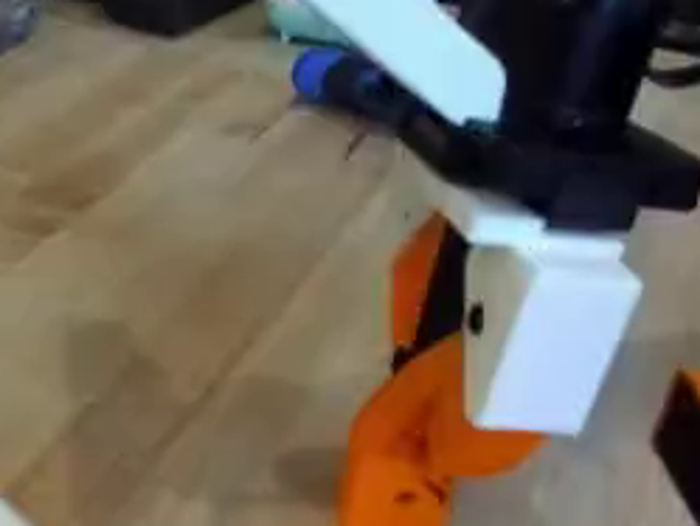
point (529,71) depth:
299 mm
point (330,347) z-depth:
497 mm
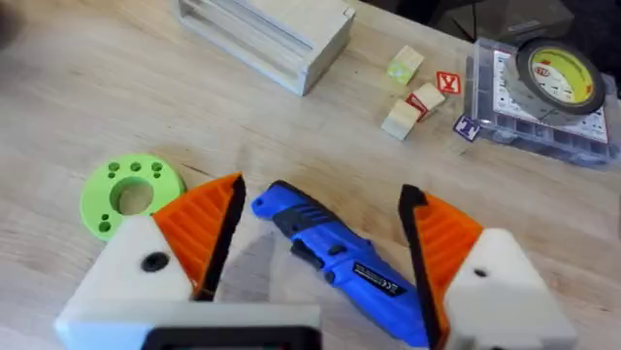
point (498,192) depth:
413 mm
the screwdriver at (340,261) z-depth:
311 mm
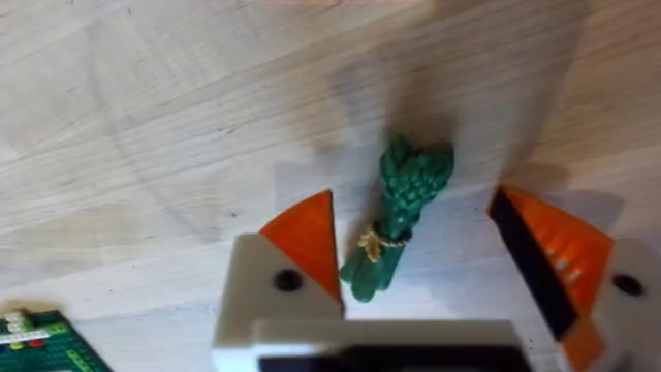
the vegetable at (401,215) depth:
182 mm
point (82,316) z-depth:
313 mm
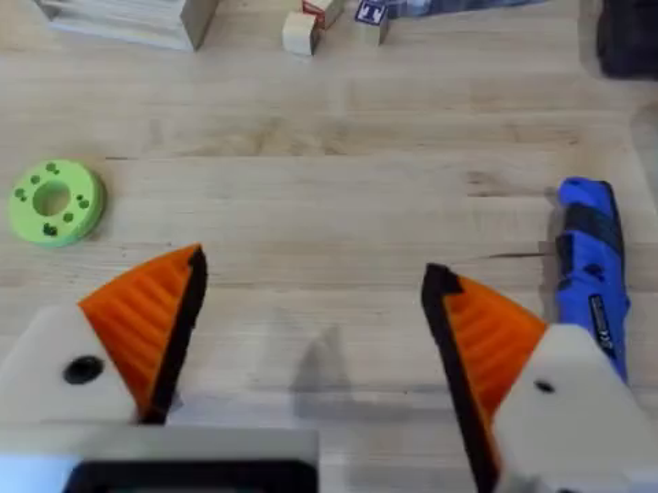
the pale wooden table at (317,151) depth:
500 mm
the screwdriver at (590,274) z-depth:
415 mm
